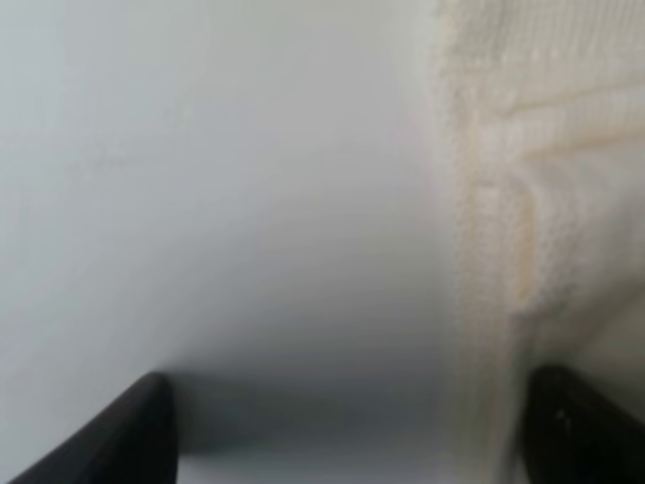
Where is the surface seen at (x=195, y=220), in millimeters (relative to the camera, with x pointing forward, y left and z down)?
(104, 22, -3)

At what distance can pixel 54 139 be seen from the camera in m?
0.10

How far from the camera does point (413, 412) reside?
4.60 inches

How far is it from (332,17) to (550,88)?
0.04m

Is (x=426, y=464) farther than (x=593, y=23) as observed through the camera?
Yes

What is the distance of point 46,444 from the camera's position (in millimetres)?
120

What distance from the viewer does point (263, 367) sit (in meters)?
0.11

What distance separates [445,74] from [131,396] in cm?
7.2

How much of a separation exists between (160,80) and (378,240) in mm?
44

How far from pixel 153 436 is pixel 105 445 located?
0.055ft

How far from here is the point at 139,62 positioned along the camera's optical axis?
0.10 m

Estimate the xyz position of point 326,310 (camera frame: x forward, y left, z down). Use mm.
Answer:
(110, -1, 13)

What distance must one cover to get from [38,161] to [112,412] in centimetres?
4.2

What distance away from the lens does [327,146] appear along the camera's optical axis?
100mm

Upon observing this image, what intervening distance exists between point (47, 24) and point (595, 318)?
0.327 feet

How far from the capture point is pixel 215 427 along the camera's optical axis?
0.12 meters

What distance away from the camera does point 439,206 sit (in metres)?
0.10

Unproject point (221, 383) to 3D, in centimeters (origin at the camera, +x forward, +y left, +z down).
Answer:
(11.5, 1.9, 2.7)

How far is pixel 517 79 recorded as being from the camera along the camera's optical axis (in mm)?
98

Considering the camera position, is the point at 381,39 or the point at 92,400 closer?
the point at 381,39
